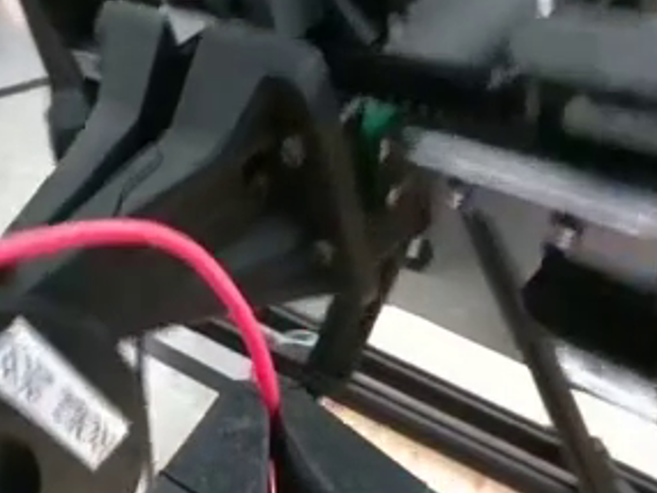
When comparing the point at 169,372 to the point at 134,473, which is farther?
the point at 169,372

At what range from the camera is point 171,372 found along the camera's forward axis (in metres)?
1.725

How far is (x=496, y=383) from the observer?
707 millimetres

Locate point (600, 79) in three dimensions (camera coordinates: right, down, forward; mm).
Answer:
(37, -23, 113)

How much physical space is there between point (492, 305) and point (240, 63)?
94.10 inches

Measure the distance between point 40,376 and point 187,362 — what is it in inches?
67.69

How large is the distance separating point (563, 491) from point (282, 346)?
0.775 feet

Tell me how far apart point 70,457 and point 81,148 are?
6.4cm

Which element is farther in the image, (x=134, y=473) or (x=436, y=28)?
(x=436, y=28)

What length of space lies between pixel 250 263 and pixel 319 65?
4.3 centimetres

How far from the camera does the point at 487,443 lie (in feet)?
1.984

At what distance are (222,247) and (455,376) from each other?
0.579 m

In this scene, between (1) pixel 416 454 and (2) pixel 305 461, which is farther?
(1) pixel 416 454

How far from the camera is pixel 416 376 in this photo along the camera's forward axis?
0.648 meters

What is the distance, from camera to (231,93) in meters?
0.134

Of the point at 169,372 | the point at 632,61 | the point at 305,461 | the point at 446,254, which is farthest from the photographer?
the point at 446,254

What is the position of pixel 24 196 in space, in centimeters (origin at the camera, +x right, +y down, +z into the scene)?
(-94.5, -15.8, 221.0)

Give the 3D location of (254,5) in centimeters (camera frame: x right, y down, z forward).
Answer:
(-1.5, -4.7, 14.9)

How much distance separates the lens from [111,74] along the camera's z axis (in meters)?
0.156

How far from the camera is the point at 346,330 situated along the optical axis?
0.586m

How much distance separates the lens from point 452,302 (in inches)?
94.80

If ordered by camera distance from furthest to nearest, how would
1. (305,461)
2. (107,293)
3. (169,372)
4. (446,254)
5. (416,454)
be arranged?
(446,254), (169,372), (416,454), (107,293), (305,461)

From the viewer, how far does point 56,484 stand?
0.374 feet
